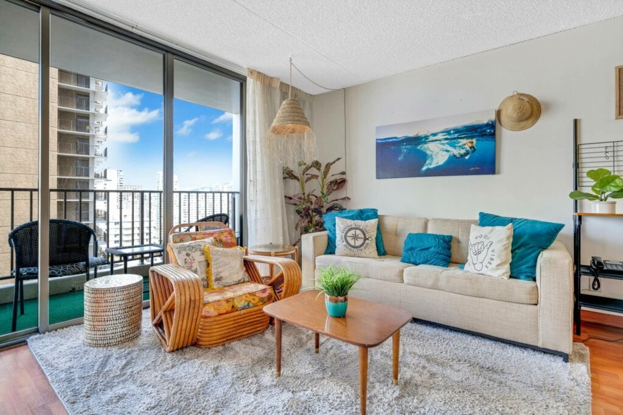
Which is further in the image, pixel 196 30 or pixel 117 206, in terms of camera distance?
pixel 117 206

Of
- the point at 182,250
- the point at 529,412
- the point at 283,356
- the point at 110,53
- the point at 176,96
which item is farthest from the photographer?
the point at 176,96

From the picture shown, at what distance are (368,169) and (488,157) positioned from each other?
4.57 ft

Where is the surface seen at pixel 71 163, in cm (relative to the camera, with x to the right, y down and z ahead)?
(-200, -37, 266)

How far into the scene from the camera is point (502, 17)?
8.61ft

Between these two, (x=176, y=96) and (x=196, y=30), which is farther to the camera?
(x=176, y=96)

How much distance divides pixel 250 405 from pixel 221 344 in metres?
0.73

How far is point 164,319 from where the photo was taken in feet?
7.16

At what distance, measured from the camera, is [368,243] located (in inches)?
129

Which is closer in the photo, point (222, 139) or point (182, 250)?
point (182, 250)

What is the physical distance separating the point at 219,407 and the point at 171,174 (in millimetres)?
2241

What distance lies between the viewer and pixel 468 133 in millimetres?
3338

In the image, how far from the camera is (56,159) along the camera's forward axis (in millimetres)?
2539

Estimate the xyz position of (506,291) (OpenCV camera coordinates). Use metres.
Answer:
(1.39, 0.60, 2.28)

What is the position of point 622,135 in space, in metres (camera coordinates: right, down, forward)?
(2.56, -0.60, 2.62)

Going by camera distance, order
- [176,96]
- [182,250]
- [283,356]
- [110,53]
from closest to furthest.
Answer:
[283,356] < [182,250] < [110,53] < [176,96]

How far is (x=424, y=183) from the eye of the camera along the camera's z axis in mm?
3664

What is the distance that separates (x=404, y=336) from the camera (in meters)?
2.42

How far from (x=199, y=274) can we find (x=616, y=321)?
3502 millimetres

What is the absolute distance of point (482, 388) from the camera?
176cm

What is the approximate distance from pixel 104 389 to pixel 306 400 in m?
1.11

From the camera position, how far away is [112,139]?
9.88 ft

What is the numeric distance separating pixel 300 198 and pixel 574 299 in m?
2.98
